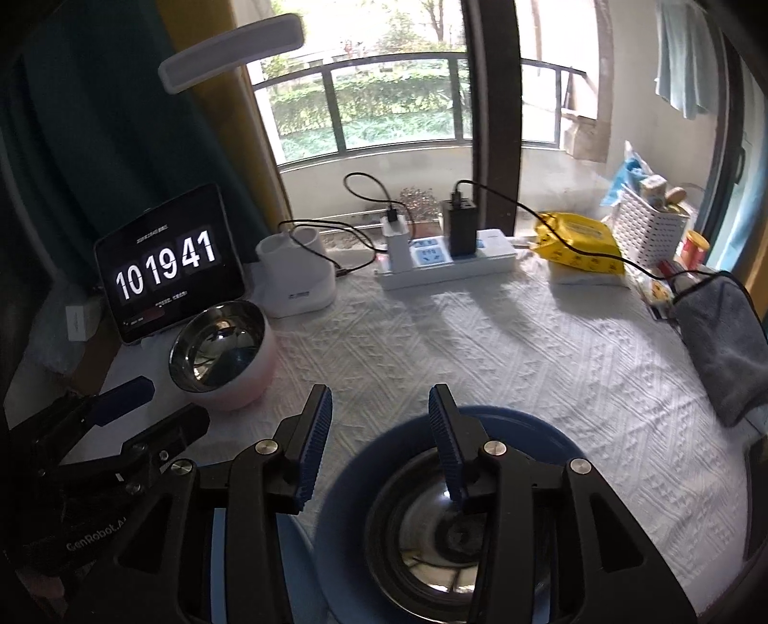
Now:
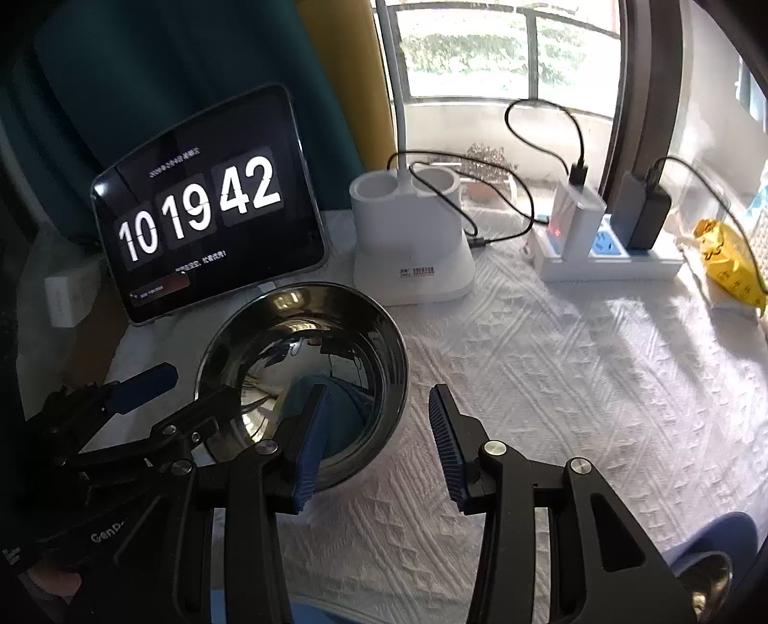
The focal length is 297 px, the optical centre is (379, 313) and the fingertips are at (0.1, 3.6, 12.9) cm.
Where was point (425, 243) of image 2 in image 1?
[302, 276]
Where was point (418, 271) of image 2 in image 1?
[299, 295]
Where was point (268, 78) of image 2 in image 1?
[203, 177]
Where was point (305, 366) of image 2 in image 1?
[226, 345]
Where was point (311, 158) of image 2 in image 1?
[236, 229]
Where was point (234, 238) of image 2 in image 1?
[191, 283]
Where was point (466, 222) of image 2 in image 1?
[327, 260]
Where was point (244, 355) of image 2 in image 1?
[193, 343]
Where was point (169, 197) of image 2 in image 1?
[150, 256]
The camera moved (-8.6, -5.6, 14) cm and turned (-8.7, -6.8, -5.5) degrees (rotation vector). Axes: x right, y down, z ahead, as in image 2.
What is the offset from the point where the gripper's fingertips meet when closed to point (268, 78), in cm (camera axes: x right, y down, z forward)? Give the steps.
Same point in image 1: (203, 177)
Lens distortion: too large to triangulate
Estimated depth ≈ 17.7 cm
Right of the camera ≈ -9.4 cm
Down from the camera ≈ -19.9 cm
Offset = (right, down, depth) - fingertips = (-9.4, -19.9, 17.7) - (0.1, 3.6, 12.9) = (-9.5, -23.5, 4.8) cm
Between the fingers? no
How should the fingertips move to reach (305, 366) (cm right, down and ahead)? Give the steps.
Same point in image 1: (226, 345)
Lens distortion: large, but it mostly cancels out here
Without the rotation = (226, 345) rotated by (8.7, 6.8, 5.5) degrees = (268, 287)
Parallax in y = 287 - 366 = -79 px
Pixels from centre = 287 - 313 = -26 px
Depth = (focal length · move down - pixels from centre · move ahead) / parallax = (297 · (-5.6) - (-26) · 14) / (-79) = (-1663.2 - (-364)) / (-79) = -1299.2 / (-79) = 16.4 cm
Right of the camera ≈ -4.3 cm
Down from the camera ≈ 3.1 cm
Offset = (right, down, depth) - fingertips = (-4.3, 3.1, 16.4) - (0.1, 3.6, 12.9) = (-4.4, -0.5, 3.5) cm
Between the fingers? no
